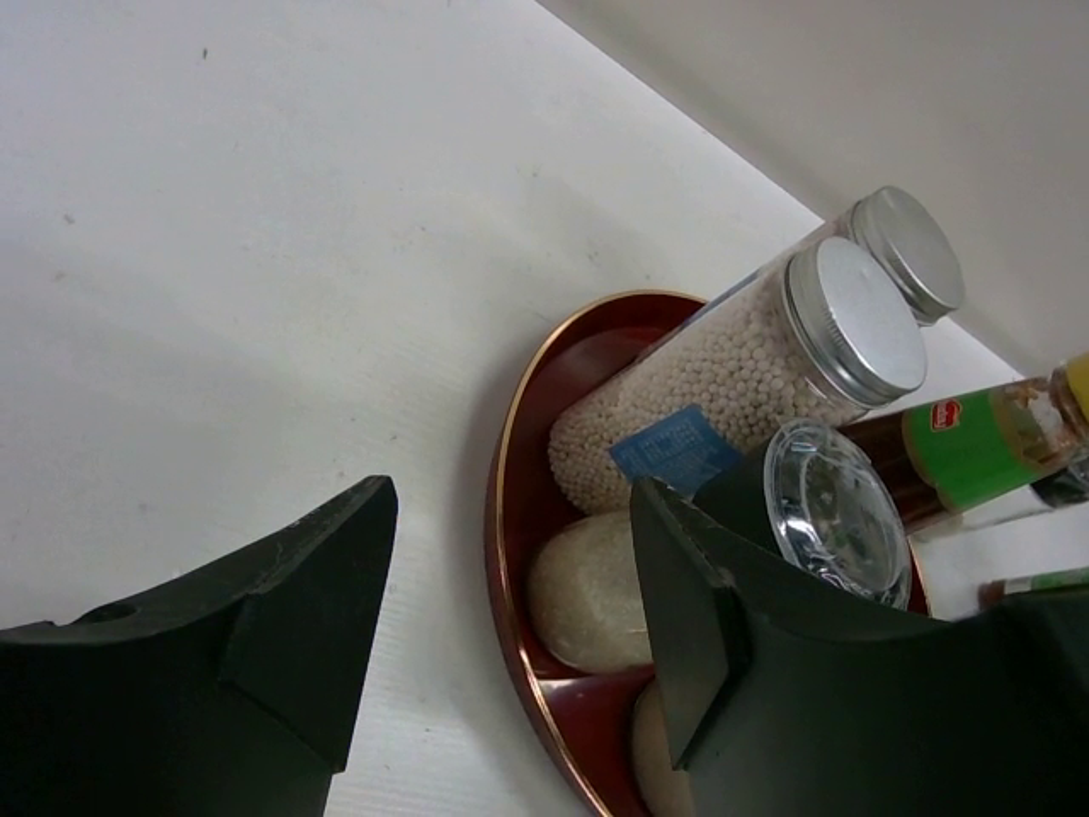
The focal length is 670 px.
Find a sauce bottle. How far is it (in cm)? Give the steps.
Pixel: (946, 455)
Opposite edges: (965, 395), (996, 496)
Apparent size = √((996 - 965)² + (496 - 395)²) = 106 px
Real size ≈ 3.6 cm
Depth = focal length × real size / apparent size = 670 × 3.6 / 106 = 22.8 cm
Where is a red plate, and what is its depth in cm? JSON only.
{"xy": [581, 710], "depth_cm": 26.6}
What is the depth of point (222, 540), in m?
0.223
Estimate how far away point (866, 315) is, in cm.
20.7
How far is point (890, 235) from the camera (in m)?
0.248
